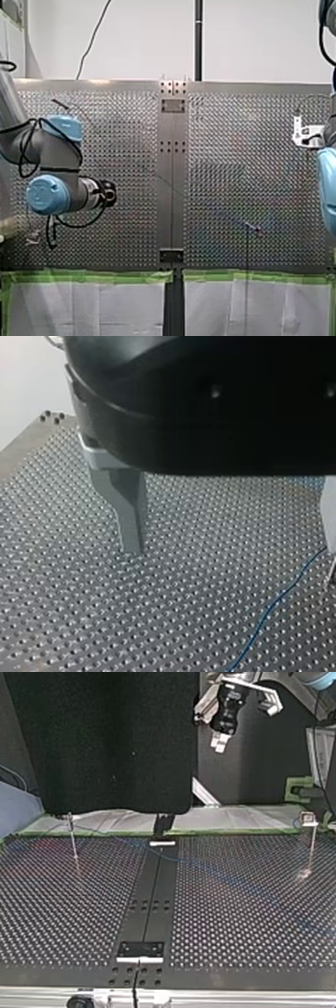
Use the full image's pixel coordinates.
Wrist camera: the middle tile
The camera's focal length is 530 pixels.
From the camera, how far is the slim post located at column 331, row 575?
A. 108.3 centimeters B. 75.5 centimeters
B
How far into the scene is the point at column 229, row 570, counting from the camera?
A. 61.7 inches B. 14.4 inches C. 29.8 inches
C
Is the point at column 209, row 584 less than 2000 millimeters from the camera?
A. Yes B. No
A
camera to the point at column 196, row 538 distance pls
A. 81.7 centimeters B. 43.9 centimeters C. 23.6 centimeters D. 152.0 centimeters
A
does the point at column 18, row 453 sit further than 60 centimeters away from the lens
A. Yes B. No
A
